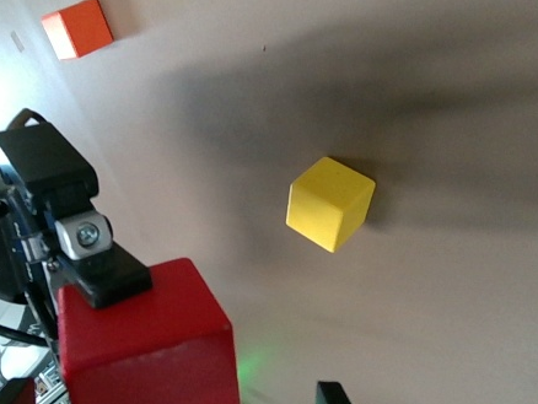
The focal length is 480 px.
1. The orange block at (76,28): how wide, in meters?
Around 0.068 meters across.
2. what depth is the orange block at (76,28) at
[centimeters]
Maybe 50.7 centimeters.
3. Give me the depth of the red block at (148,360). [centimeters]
Looks like 14.5 centimeters.
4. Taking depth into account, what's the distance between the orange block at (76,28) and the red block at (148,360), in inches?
Somewhere around 17.9 inches.
